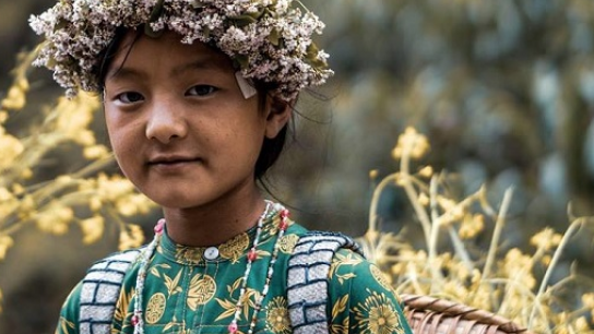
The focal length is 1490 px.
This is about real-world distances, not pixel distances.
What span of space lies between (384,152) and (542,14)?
2.51 ft

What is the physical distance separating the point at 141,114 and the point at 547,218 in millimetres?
2811

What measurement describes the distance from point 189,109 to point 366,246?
1183mm

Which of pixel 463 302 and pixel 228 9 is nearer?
pixel 228 9

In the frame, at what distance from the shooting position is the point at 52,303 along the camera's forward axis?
31.4 feet

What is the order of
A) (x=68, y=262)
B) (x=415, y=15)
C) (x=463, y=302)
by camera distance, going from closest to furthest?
(x=463, y=302)
(x=415, y=15)
(x=68, y=262)

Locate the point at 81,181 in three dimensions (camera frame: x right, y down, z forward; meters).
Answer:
(-0.49, 0.03, 3.38)

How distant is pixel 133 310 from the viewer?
7.72 ft

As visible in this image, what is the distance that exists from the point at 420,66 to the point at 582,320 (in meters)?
2.73

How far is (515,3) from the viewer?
17.4ft

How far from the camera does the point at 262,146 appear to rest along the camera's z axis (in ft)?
7.98

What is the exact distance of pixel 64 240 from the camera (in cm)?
983

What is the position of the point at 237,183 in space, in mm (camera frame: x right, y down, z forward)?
(-92, 26, 2307)

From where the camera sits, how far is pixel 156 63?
2.23 meters

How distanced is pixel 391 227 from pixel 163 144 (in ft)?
9.70

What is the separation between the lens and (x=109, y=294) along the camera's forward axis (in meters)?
2.41

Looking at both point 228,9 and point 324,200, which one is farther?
point 324,200

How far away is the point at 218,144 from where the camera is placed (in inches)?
87.9

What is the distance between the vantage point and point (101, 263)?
249 centimetres

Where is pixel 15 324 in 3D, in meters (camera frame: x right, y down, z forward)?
(-1.81, 1.01, 9.58)

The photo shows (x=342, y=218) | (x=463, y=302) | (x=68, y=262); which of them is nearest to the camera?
(x=463, y=302)

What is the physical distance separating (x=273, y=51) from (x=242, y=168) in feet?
0.61

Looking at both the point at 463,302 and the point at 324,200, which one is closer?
the point at 463,302
